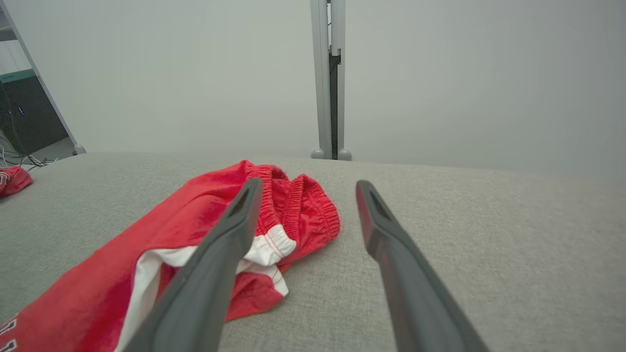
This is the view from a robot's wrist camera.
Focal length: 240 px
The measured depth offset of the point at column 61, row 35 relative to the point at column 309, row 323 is 20.3 inches.
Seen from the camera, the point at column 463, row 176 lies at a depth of 12.8 inches.
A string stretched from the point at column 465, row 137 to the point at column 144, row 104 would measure 36.5 inches.
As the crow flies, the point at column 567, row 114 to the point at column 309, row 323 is 27.4 inches.
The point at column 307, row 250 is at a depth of 7.7 inches.
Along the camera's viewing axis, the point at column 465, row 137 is 22.9 inches out.
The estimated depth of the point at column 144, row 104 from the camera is 29.2 inches.
